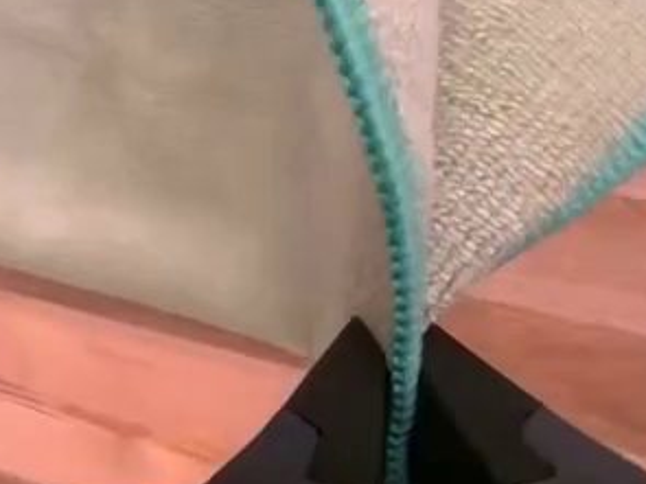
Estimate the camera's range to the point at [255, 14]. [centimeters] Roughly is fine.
about 22cm
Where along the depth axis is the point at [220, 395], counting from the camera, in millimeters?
about 274mm
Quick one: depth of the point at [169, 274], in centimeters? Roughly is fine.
about 26cm
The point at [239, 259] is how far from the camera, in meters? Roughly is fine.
about 0.25m
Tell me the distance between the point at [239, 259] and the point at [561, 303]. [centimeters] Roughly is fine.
about 11cm
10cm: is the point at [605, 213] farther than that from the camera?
yes
